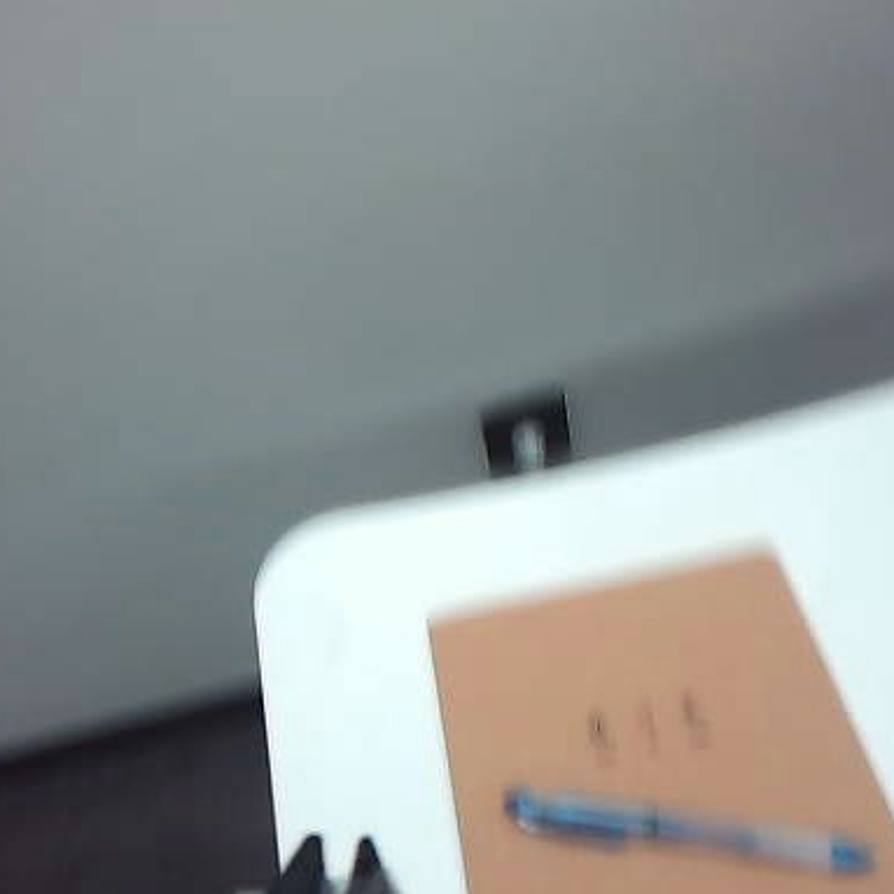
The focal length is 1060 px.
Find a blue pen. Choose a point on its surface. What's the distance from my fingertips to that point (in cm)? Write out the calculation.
Where the fingertips would meet: pixel (334, 878), depth ≈ 9.5 cm
Blue pen: pixel (561, 813), depth ≈ 46.3 cm
Forward = object depth - fingertip depth = 46.3 - 9.5 = 36.8 cm
Right of the fingertips ≈ 6.3 cm
Down from the fingertips ≈ 11.9 cm
Total distance = √(forward² + right² + down²) = √(36.8² + 6.3² + 11.9²) = 39.2 cm
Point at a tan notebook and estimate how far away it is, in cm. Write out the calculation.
Location: (680, 689)
Edges: (463, 842), (876, 780)
Apparent size = √((876 - 463)² + (842 - 780)²) = 418 px
Actual size ≈ 17.9 cm
Distance = focal length × actual size / apparent size = 1060 × 17.9 / 418 = 45.4 cm
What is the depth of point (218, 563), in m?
1.13
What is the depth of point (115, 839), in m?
1.27
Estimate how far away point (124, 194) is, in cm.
80.6
